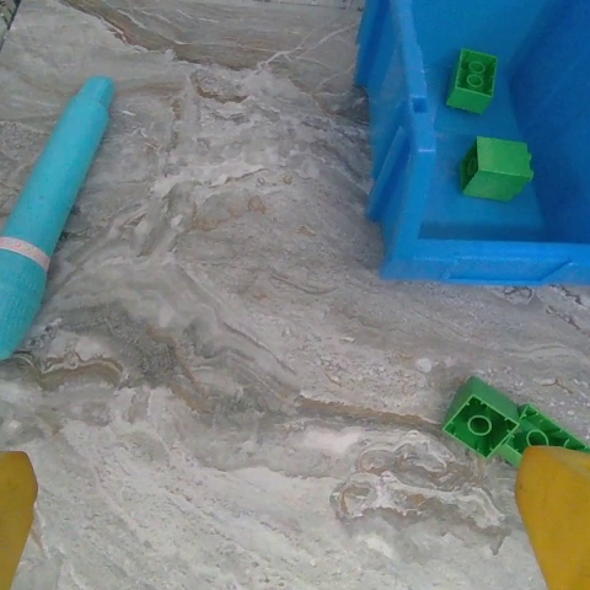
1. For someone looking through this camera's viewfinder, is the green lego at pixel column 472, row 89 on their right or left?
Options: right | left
right
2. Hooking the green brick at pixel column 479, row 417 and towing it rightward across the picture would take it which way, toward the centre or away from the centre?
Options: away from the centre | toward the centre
away from the centre
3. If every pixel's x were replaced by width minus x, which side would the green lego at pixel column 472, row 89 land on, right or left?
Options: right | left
left
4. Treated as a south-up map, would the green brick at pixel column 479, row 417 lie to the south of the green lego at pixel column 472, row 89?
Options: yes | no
no
